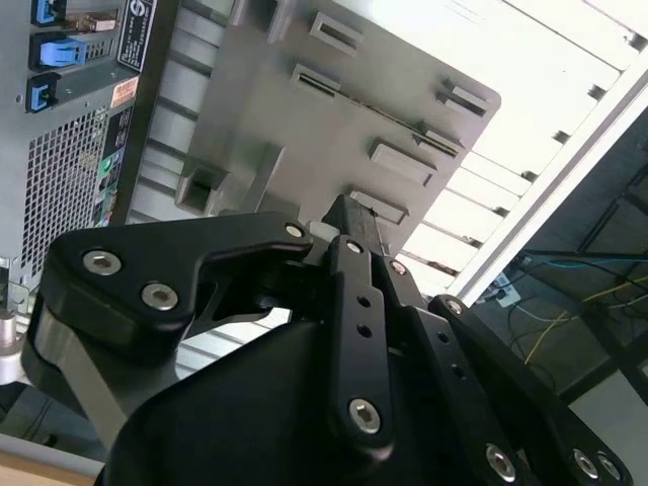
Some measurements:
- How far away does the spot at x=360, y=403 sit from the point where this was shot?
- About 6.7 centimetres.
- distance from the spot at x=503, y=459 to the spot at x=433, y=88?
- About 29.5 centimetres.
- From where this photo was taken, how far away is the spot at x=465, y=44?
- About 30.1 centimetres.
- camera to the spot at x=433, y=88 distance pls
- About 31.2 centimetres.
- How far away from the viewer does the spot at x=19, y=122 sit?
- About 19.1 centimetres.
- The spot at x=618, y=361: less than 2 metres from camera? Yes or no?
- Yes.
